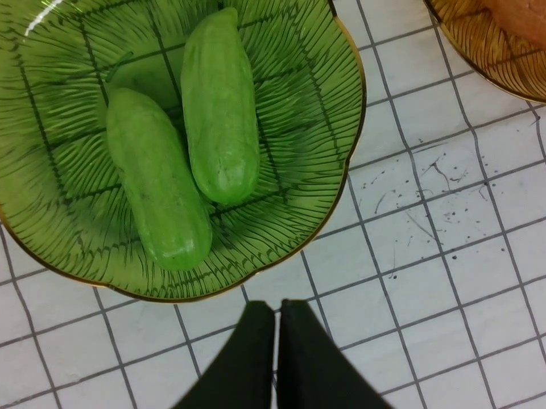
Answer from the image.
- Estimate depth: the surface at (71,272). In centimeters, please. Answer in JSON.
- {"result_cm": 31.5}
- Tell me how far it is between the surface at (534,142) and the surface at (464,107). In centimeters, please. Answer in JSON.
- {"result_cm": 5.6}
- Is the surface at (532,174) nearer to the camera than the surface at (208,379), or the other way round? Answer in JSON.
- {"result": "surface at (208,379)"}
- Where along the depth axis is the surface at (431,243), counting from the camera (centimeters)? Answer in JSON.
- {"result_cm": 36.7}
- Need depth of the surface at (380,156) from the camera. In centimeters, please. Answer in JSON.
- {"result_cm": 36.6}
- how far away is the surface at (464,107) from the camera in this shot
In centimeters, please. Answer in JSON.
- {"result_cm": 37.2}
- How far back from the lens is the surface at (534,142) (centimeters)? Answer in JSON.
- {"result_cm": 37.3}
